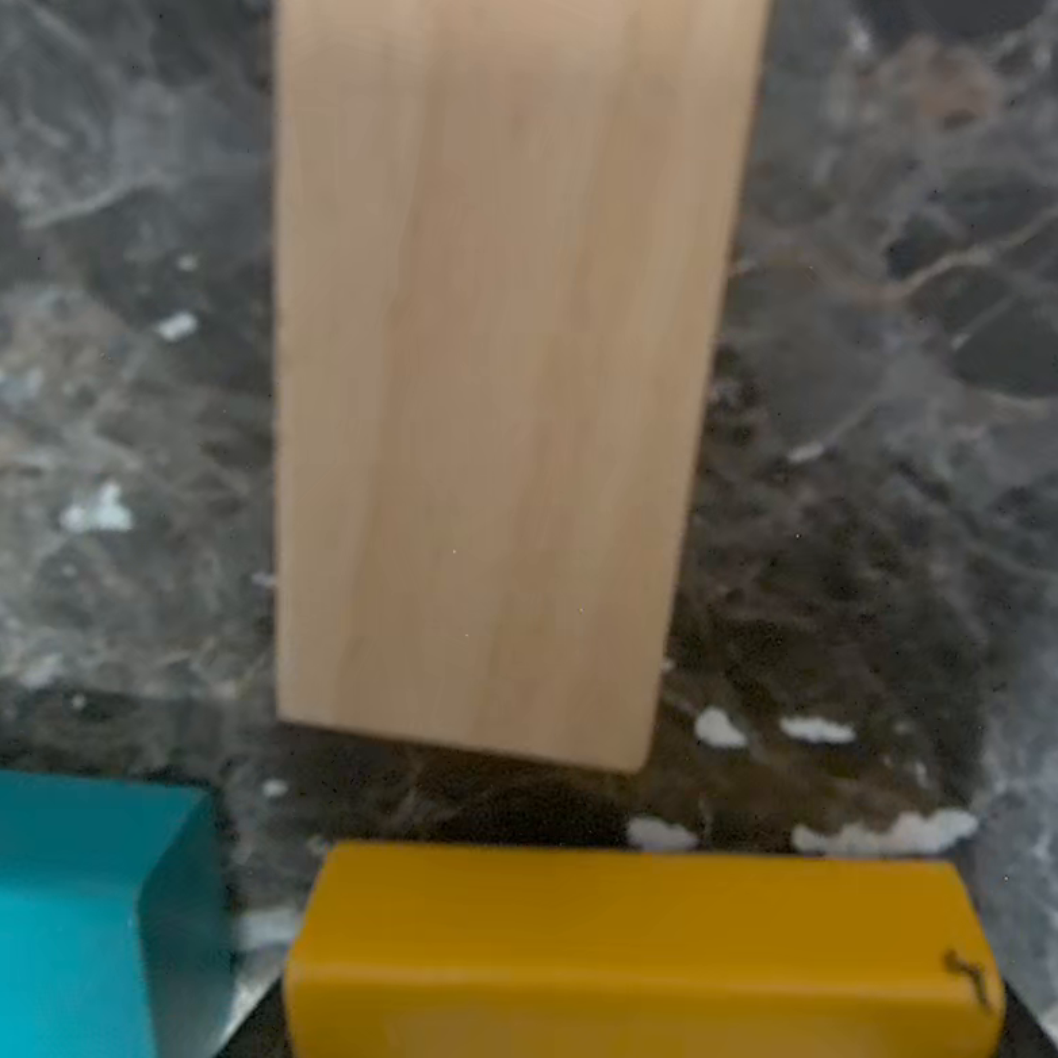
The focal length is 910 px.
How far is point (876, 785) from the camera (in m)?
0.088
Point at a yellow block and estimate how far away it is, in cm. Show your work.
Position in the image: (574, 1030)
Endpoints: (290, 1021), (994, 1045)
Size in the image = √((994 − 290)² + (1045 − 1021)²) = 704 px
True size ≈ 6.0 cm
Distance from the camera = focal length × true size / size in the image = 910 × 6.0 / 704 = 7.8 cm
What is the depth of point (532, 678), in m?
0.069
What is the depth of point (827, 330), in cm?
7.4
